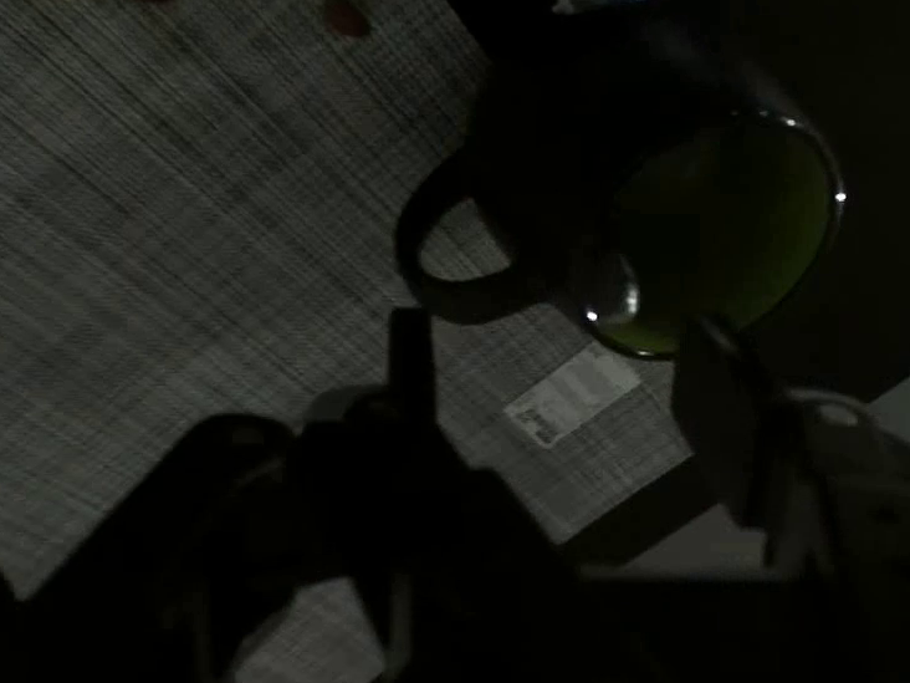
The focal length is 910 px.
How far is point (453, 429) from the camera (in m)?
0.447
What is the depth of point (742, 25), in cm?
35.4
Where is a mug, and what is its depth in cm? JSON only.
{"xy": [644, 168], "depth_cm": 24.8}
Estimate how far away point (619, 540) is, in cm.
53.3
